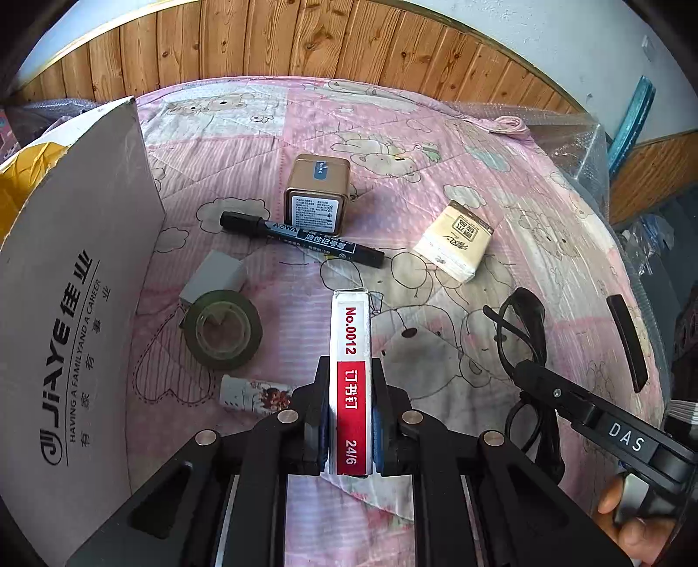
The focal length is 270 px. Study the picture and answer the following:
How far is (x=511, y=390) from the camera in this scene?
17.8 centimetres

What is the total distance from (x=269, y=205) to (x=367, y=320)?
0.557 feet

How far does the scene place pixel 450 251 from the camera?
0.205 metres

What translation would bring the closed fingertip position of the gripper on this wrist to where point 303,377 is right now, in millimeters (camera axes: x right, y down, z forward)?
(-28, 16, 26)

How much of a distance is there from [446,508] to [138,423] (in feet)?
0.570

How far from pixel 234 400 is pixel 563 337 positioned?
1.021 ft

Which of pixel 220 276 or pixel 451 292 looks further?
pixel 451 292

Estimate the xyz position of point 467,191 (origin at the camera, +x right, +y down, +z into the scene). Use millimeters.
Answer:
(154, -134, 304)

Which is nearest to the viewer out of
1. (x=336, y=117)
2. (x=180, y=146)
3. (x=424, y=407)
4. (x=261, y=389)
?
(x=261, y=389)

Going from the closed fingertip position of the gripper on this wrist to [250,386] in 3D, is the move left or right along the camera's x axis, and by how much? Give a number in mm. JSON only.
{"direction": "left", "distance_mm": 56}

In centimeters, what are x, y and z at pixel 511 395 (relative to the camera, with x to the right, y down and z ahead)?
(13.1, 8.1, 17.6)

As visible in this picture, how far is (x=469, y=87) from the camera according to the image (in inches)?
16.86

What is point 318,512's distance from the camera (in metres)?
0.116

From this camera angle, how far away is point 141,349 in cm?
13.9

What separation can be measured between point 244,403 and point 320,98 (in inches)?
18.48

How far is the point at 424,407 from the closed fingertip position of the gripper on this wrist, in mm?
71

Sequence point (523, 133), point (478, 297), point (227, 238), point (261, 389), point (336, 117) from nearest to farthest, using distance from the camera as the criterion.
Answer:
point (261, 389), point (227, 238), point (478, 297), point (336, 117), point (523, 133)

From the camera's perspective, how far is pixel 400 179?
279 millimetres

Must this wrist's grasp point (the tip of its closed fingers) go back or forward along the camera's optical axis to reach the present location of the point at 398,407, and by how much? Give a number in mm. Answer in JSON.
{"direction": "back", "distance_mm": 43}

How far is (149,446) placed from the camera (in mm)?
110

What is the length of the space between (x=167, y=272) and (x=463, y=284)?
0.245 meters

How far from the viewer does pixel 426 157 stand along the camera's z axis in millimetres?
323

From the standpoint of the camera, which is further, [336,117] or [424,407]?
[336,117]

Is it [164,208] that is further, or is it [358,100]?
[358,100]

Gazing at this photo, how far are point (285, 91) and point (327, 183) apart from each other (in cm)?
35.8

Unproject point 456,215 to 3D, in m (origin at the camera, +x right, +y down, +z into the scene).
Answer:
(0.101, -0.075, 0.229)

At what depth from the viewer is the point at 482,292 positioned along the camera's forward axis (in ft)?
0.728
